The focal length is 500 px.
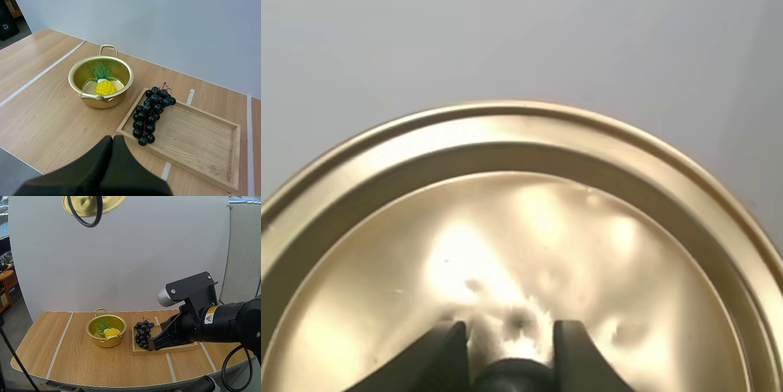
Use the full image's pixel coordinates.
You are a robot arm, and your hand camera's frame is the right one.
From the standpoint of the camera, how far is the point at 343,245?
0.480 ft

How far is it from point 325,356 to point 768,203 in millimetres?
510

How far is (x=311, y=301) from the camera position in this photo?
0.470 ft

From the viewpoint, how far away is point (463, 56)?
355 mm

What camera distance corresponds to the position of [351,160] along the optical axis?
0.146 metres

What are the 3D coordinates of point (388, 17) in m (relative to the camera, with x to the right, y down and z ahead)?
(-0.085, -0.115, 0.330)

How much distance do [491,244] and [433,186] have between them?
2.5cm

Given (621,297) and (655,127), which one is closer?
(621,297)

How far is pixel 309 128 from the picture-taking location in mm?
327

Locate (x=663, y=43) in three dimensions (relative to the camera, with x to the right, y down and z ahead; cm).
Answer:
(12.0, -12.9, 41.8)

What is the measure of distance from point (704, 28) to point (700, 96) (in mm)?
59

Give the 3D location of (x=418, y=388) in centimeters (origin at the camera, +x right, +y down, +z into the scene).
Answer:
(-1.8, 3.4, 8.9)

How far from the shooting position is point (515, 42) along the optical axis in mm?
367

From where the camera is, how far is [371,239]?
0.146m

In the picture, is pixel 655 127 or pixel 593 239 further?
pixel 655 127

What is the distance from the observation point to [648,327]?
0.139 metres

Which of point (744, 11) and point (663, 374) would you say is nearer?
point (663, 374)

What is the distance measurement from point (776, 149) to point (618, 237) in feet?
1.463

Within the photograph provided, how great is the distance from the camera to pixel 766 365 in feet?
0.430

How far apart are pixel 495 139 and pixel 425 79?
0.220 meters

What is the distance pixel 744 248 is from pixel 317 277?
121 millimetres

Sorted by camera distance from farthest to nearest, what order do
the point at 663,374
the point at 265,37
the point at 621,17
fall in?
the point at 621,17, the point at 265,37, the point at 663,374

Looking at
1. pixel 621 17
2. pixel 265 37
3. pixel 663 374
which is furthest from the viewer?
pixel 621 17
